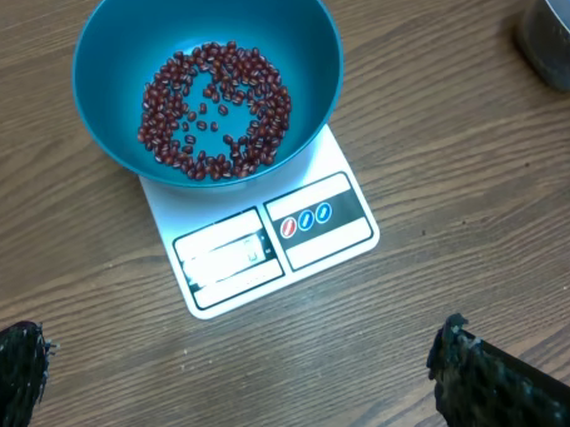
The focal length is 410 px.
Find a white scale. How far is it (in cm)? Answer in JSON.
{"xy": [256, 234], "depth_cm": 30.2}
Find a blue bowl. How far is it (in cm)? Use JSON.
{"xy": [163, 14], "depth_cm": 29.7}
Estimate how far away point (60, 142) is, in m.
0.350
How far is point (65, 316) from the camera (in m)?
0.307
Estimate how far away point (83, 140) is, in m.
0.350
